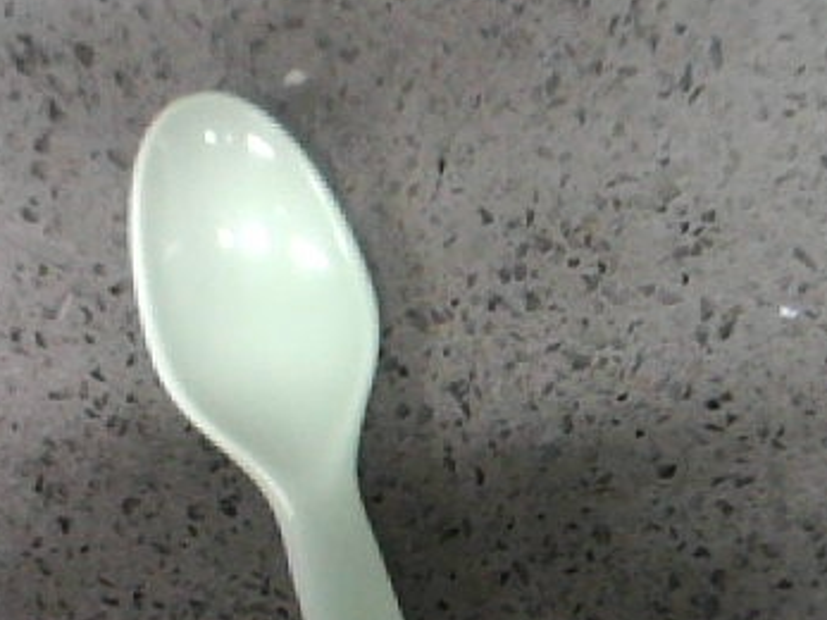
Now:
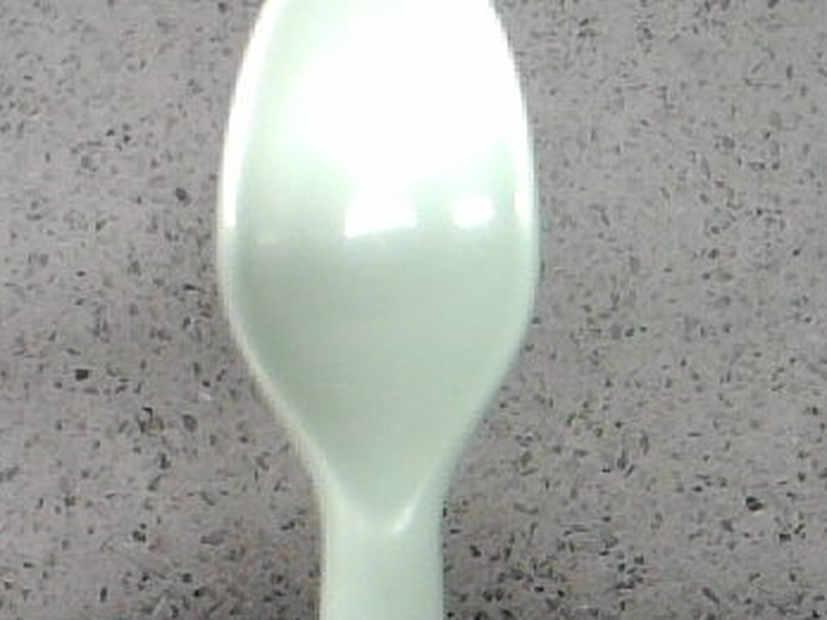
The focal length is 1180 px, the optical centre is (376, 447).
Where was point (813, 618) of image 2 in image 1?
out of view
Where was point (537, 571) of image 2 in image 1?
[568, 240]
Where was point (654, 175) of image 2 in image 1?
out of view
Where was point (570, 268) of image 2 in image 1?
out of view
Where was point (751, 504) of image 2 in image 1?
out of view
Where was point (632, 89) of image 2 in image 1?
out of view
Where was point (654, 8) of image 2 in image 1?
out of view
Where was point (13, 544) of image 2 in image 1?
out of view
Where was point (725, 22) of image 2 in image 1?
out of view
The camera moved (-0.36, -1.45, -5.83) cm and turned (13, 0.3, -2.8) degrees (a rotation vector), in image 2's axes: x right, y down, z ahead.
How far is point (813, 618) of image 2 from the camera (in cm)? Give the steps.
Match in image 1: out of view, so can't triangulate
Depth ≈ 25.1 cm
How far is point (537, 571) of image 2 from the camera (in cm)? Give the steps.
Match in image 1: (568, 240)
Lens distortion: small
With the camera's turn undone = (568, 240) rotated by (-13, -0.3, 2.8) degrees = (562, 519)
Disparity in y = 519 - 571 = -52 px
Pixels from centre = 519 - 447 = 72 px
Depth = (focal length × move down - pixels from centre × move ahead) / disparity = (1180 × (-1.45) - 72 × (-5.83)) / (-52) = (-1711 - (-419.76)) / (-52) = -1291.24 / (-52) = 24.8 cm
